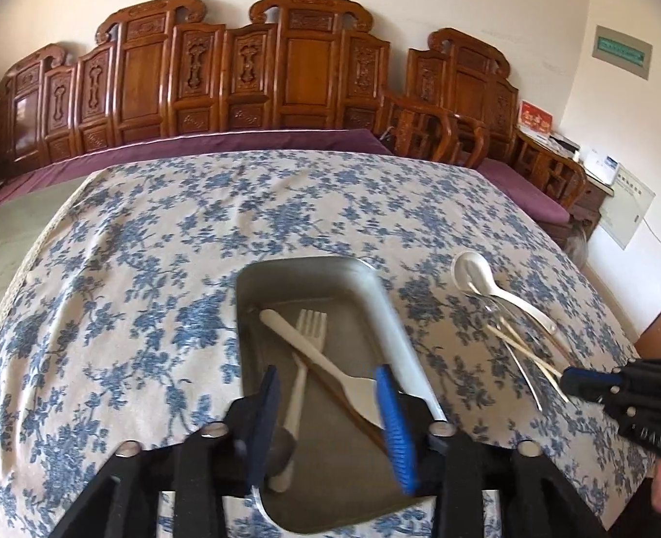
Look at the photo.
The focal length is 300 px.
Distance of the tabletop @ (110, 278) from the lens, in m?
0.285
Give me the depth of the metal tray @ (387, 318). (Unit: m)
0.242
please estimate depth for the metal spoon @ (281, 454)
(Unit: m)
0.172
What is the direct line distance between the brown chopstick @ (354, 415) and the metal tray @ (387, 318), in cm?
8.4
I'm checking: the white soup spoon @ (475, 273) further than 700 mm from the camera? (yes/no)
No
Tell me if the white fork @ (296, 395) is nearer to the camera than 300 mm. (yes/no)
Yes
